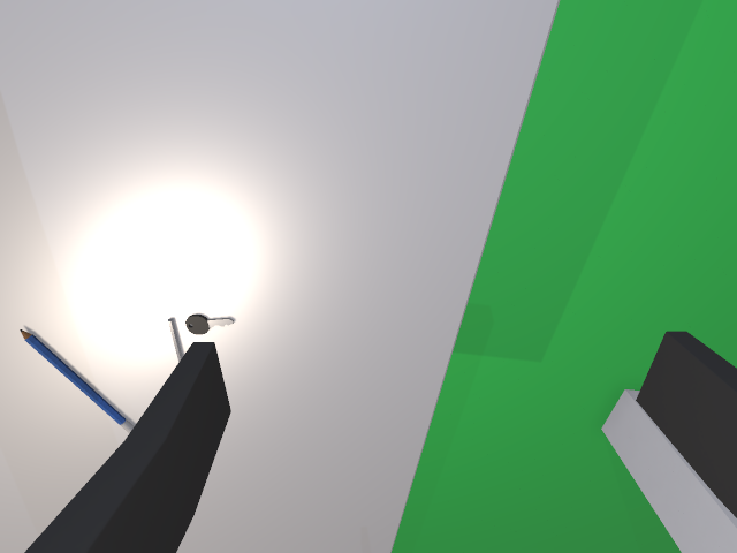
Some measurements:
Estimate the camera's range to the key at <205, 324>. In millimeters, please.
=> Approx. 347 millimeters.
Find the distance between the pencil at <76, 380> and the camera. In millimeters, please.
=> Approx. 374 millimeters.
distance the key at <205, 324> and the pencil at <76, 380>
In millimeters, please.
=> Approx. 148 millimeters.
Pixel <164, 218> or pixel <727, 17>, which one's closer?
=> Pixel <164, 218>.
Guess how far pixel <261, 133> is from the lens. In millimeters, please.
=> Approx. 275 millimeters.
